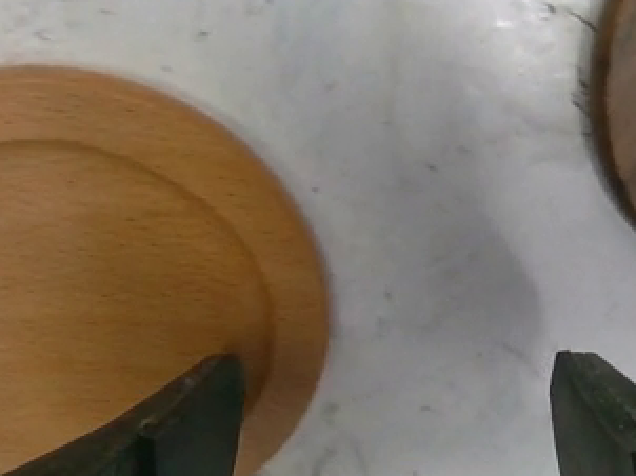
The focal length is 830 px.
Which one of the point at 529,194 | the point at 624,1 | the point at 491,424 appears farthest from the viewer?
the point at 491,424

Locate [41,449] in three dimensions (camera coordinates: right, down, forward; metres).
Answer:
(-0.051, 0.040, 0.162)

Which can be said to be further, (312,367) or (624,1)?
(312,367)

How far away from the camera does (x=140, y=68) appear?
140mm

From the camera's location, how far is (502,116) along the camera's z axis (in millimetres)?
144

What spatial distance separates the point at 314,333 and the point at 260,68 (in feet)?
0.161

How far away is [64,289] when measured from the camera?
14.9 cm

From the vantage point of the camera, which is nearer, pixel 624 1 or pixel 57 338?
pixel 624 1

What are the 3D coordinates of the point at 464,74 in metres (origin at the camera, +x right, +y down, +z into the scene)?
(0.025, -0.028, 0.141)

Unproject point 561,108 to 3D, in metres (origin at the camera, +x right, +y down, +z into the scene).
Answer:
(0.043, -0.023, 0.144)

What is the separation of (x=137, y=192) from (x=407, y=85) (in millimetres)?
48

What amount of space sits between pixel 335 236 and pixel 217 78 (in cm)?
3.5

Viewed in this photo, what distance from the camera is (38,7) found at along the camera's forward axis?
0.447 feet

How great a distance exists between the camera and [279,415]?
163mm

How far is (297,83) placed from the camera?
142mm

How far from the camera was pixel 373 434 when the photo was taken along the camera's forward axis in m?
0.171

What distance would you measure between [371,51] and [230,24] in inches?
0.91

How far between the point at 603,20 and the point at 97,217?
3.57 inches

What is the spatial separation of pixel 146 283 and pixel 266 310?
0.84 inches

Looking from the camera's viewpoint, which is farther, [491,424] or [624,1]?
[491,424]

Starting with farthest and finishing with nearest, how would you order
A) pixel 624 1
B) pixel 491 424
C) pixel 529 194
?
1. pixel 491 424
2. pixel 529 194
3. pixel 624 1

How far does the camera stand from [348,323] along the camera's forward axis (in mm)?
160

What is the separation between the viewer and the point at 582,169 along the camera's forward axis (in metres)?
0.148
